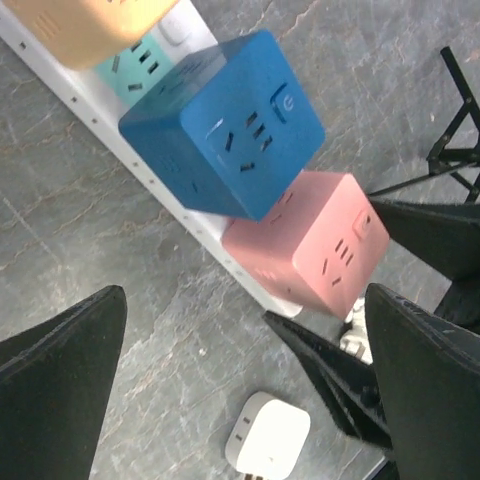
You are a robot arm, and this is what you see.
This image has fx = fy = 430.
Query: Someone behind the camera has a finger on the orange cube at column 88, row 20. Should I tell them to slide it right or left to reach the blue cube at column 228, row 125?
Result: right
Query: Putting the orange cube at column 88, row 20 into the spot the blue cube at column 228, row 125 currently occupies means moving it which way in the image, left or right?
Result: right
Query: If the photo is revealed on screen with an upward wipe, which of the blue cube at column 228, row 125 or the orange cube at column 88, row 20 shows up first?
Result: the blue cube
